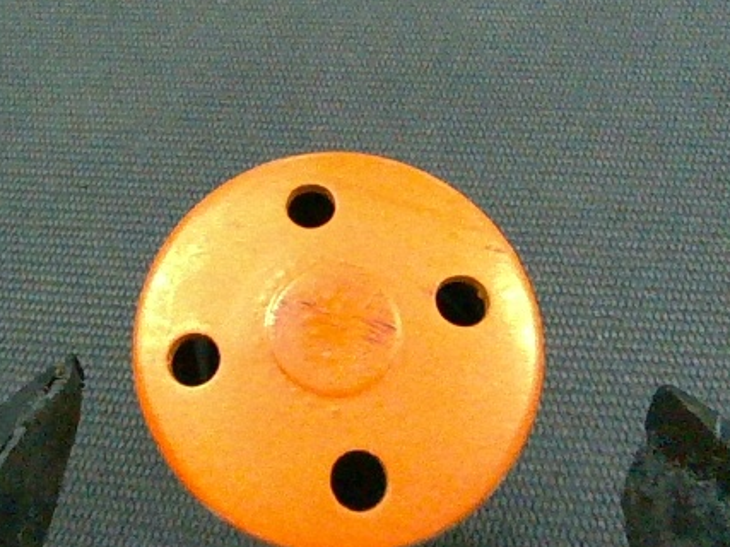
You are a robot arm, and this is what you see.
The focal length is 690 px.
From the image, the width of the orange cap at pixel (339, 351) is estimated at 4.6 cm.
